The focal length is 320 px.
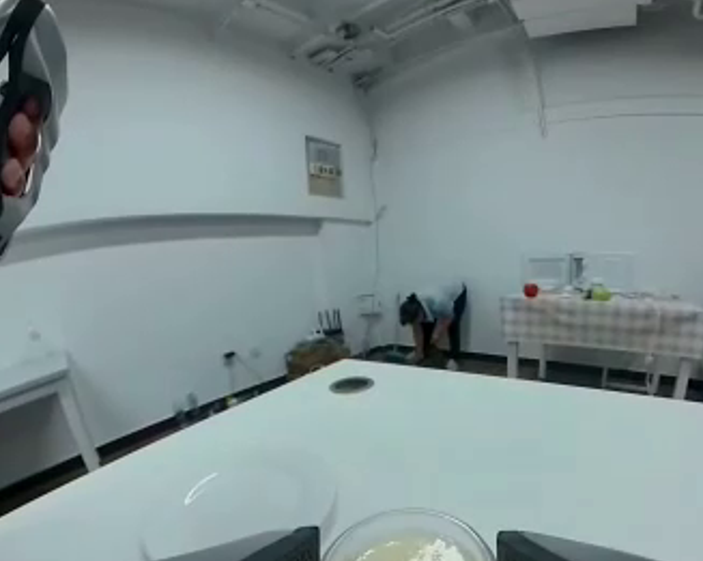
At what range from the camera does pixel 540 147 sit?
2419 millimetres

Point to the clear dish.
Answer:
[228,501]

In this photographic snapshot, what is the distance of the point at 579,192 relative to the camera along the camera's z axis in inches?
87.91

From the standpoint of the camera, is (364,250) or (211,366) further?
(364,250)

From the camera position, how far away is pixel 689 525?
10.4cm

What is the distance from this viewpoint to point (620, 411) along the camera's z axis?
265 mm

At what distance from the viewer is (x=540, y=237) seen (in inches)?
96.79

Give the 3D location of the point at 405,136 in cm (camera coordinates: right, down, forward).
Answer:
(49.8, -145.9, 326.1)

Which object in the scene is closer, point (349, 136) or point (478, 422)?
point (478, 422)

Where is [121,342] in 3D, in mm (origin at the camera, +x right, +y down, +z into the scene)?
(-1514, 323, 1940)

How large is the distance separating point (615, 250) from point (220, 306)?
304.1 cm

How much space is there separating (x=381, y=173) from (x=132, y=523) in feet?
11.730

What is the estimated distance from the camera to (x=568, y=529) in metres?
0.140

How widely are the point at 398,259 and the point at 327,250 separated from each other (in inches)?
29.38

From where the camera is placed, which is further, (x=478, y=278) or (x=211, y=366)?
(x=478, y=278)

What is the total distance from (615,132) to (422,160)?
5.604 ft

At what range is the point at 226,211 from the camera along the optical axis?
2.447 m

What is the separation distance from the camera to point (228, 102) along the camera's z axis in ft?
8.036
